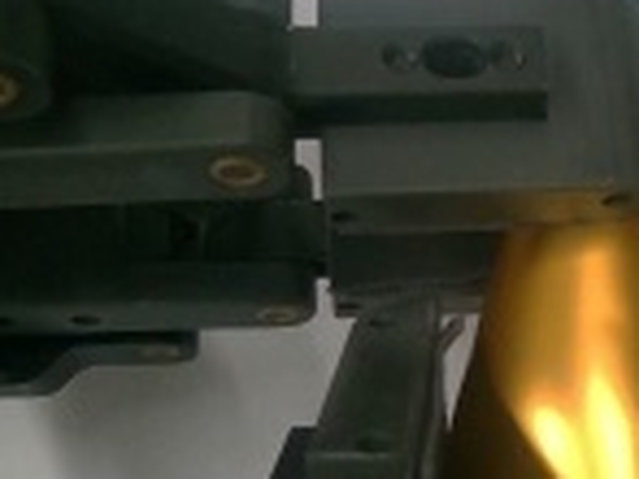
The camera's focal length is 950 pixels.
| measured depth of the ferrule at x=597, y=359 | 8 centimeters. |
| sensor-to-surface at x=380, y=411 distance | 8 centimeters. |
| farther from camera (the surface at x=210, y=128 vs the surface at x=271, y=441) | The surface at x=271, y=441. |
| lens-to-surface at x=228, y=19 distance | 9 centimeters. |
